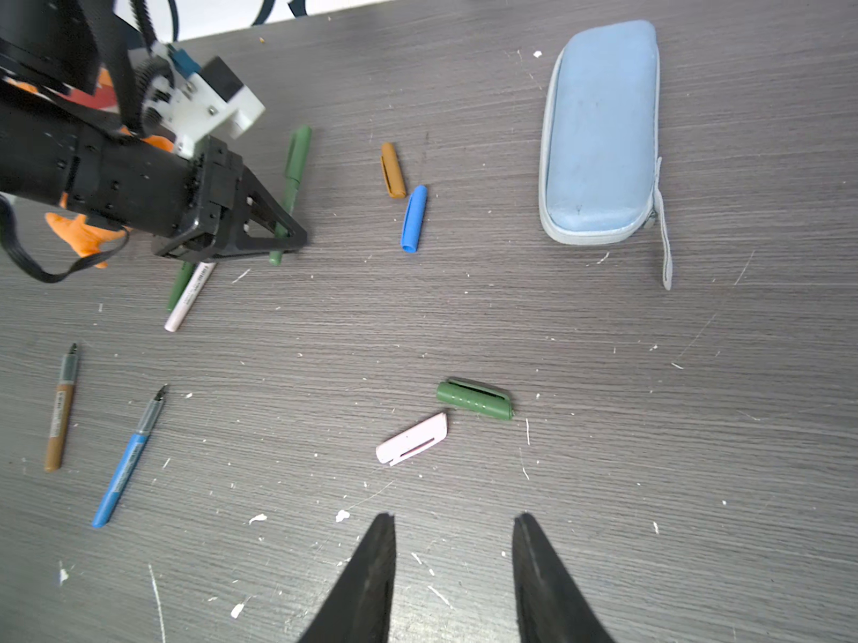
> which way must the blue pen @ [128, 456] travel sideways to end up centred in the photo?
Right.
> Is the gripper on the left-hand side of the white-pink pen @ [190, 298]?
No.
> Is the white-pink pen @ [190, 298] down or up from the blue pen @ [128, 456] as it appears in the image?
Up.
